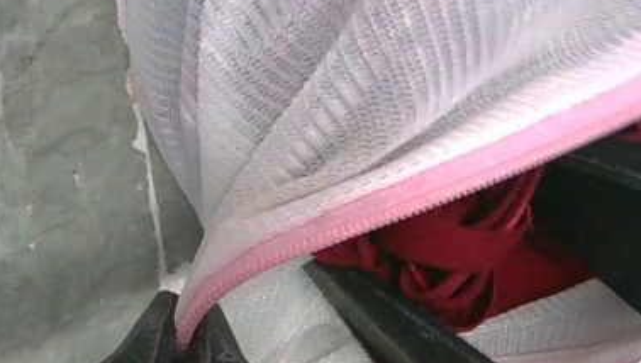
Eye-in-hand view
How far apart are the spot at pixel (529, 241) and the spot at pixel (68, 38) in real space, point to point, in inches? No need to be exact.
5 inches.
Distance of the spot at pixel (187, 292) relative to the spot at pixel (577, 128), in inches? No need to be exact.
3 inches.
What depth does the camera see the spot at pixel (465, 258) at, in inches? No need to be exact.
6 inches.
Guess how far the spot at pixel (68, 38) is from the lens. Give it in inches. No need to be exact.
7 inches.
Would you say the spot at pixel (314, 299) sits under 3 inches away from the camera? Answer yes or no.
No.
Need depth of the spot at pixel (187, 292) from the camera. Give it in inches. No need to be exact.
5 inches.
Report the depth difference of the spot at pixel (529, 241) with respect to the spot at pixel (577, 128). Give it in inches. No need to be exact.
2 inches.
